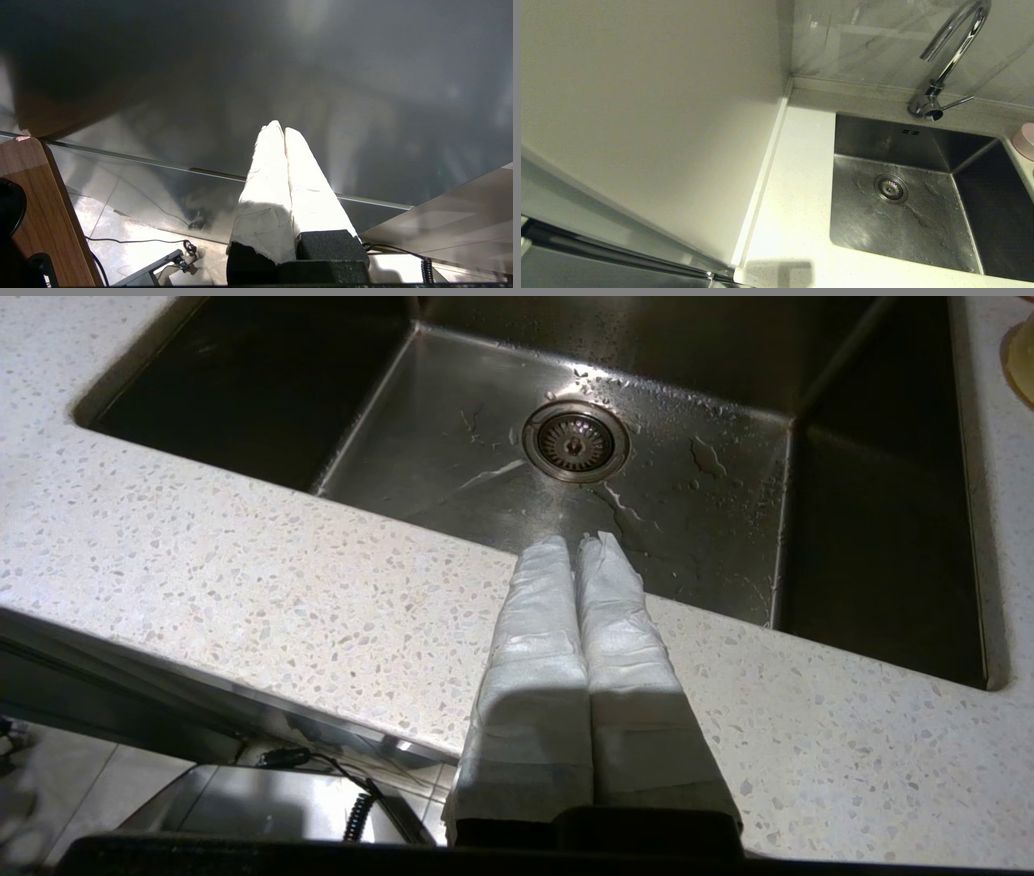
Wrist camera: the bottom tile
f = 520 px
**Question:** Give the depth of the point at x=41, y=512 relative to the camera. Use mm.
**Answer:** I'd say 260mm.

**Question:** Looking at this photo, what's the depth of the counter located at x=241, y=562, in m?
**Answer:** Its depth is about 0.250m.

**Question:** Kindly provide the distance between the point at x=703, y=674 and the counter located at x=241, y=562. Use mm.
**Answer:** approx 224mm

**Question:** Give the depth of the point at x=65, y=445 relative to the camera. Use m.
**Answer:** Looks like 0.280m.

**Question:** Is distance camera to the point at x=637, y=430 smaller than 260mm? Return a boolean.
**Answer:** false

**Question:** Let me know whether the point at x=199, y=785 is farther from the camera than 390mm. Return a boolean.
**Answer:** true

